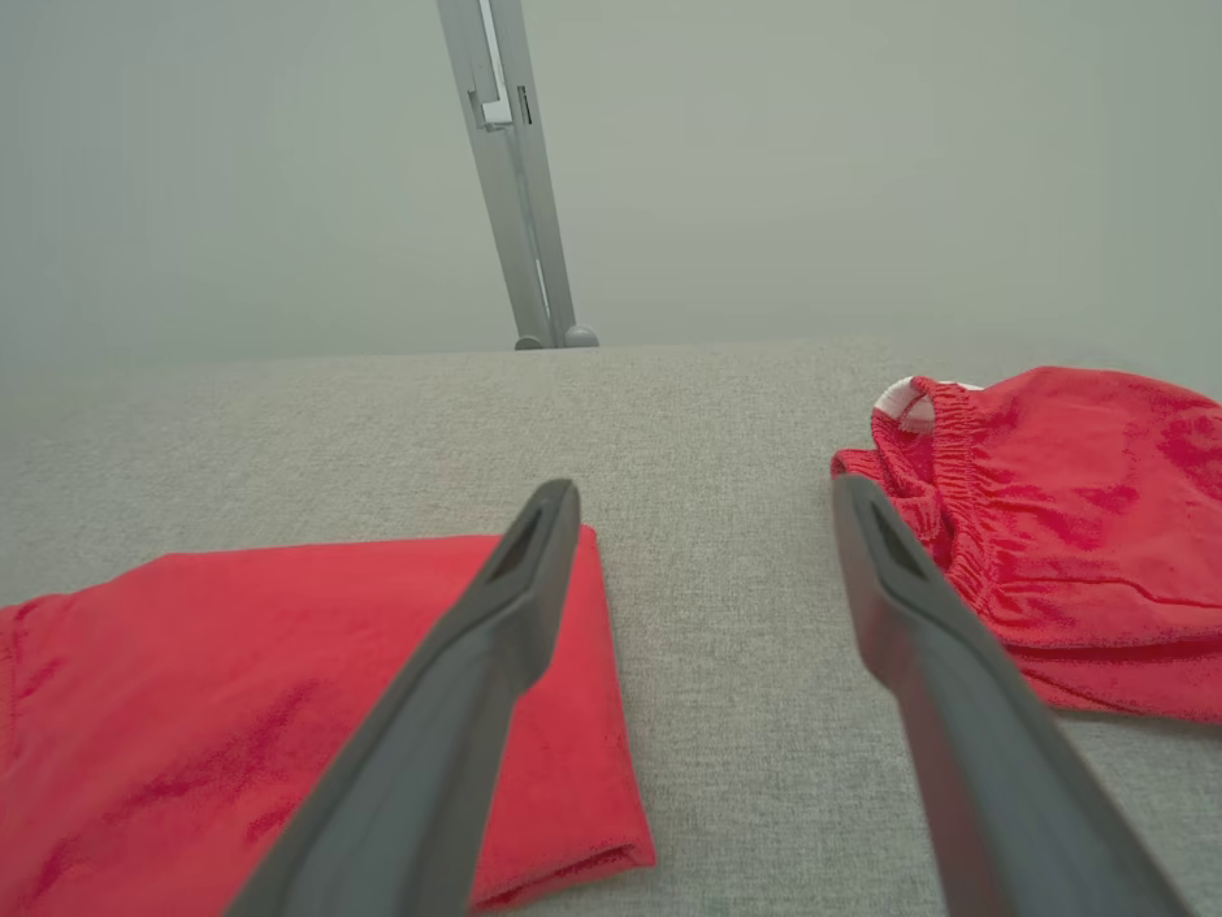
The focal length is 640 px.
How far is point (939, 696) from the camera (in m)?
0.071
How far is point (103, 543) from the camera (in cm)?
29.9
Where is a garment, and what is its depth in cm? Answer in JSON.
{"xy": [167, 691], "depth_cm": 19.2}
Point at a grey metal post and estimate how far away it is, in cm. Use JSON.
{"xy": [495, 82], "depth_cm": 59.6}
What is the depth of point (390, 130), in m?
0.622
